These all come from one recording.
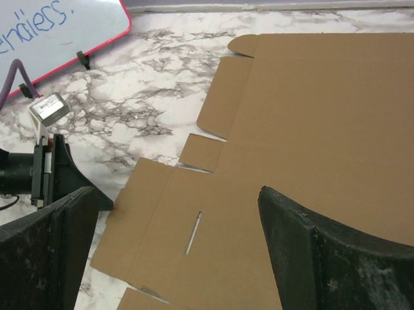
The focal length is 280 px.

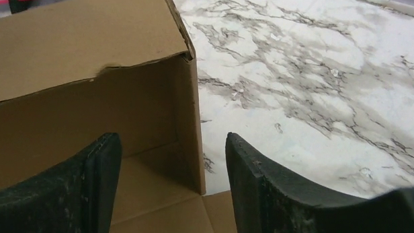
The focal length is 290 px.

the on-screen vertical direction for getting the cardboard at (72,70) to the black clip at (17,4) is up
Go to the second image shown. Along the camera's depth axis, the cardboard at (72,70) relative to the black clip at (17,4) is closer.
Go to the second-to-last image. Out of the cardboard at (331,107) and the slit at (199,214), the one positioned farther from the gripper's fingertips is the cardboard.
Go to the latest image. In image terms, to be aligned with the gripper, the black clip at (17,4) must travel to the right.
